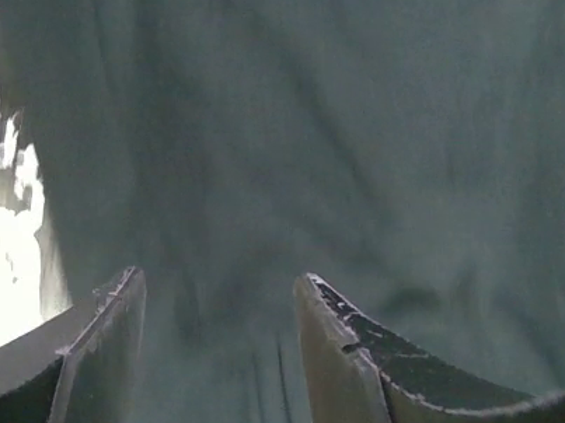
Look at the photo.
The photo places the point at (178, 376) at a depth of 25 cm.
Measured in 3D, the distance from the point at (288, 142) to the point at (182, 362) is 11 cm.
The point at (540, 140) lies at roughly 29 cm from the camera.
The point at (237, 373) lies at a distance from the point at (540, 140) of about 19 cm.
